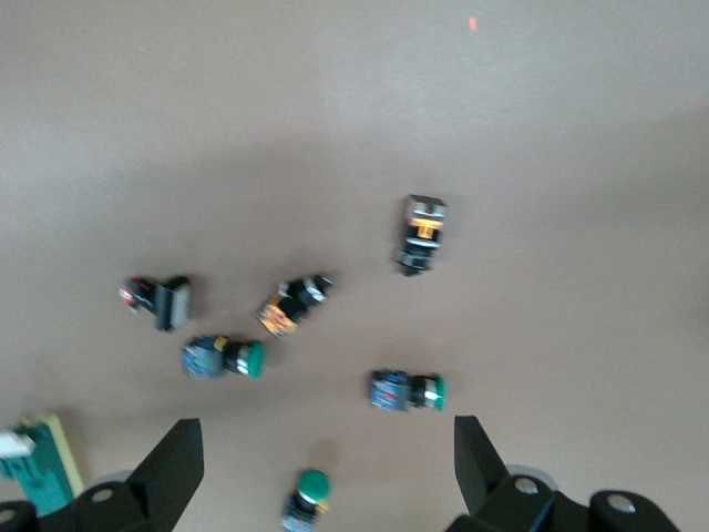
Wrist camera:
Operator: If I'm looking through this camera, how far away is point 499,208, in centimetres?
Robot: 42.0 centimeters
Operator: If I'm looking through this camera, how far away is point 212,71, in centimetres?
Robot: 37.9 centimeters
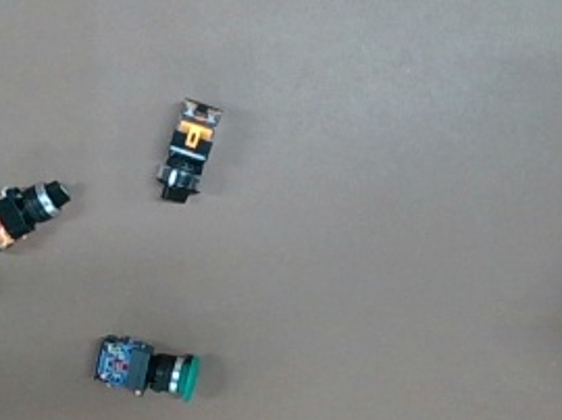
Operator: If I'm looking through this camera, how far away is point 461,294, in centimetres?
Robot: 65.2 centimeters
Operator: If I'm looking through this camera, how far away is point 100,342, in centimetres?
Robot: 64.0 centimeters
